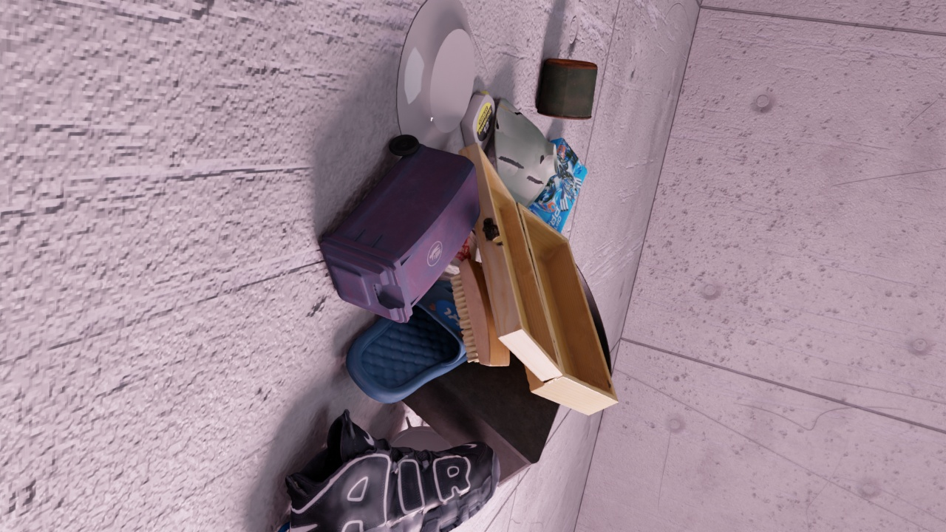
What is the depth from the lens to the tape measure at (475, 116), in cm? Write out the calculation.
Edge pixels: (484, 91), (471, 144)
Actual size across the line of sight ≈ 6.8 cm
Size in pixels = √((484 - 471)² + (144 - 91)²) = 55 px
Focal length ≈ 680 px
Distance from the camera = focal length · actual size / size in pixels = 680 · 6.8 / 55 = 84.1 cm
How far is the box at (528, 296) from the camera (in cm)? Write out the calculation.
Edge pixels: (475, 144), (554, 402)
Actual size across the line of sight ≈ 31.2 cm
Size in pixels = √((554 - 475)² + (402 - 144)²) = 270 px
Distance from the camera = focal length · actual size / size in pixels = 680 · 31.2 / 270 = 78.6 cm
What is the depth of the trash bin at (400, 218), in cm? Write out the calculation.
Edge pixels: (456, 154), (350, 304)
Actual size across the line of sight ≈ 17.4 cm
Size in pixels = √((456 - 350)² + (304 - 154)²) = 184 px
Distance from the camera = focal length · actual size / size in pixels = 680 · 17.4 / 184 = 64.3 cm
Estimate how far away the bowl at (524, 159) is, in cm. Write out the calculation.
Edge pixels: (500, 99), (526, 207)
Actual size across the line of sight ≈ 14.9 cm
Size in pixels = √((526 - 500)² + (207 - 99)²) = 111 px
Distance from the camera = focal length · actual size / size in pixels = 680 · 14.9 / 111 = 91.3 cm
